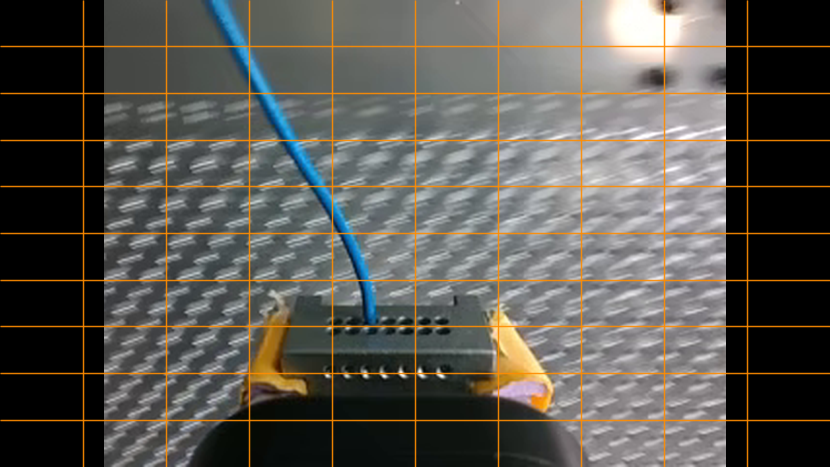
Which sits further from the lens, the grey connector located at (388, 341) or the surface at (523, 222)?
The surface at (523, 222)
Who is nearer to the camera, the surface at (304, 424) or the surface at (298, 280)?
The surface at (304, 424)
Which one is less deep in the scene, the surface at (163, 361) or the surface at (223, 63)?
The surface at (223, 63)
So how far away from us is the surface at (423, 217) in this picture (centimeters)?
28.9 cm
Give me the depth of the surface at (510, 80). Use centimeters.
26.4 cm
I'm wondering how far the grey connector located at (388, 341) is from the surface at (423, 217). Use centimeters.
17.7 cm
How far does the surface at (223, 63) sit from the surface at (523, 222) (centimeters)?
15.8 cm
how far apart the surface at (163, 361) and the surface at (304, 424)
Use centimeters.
27.7 cm
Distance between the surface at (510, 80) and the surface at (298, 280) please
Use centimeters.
14.3 cm
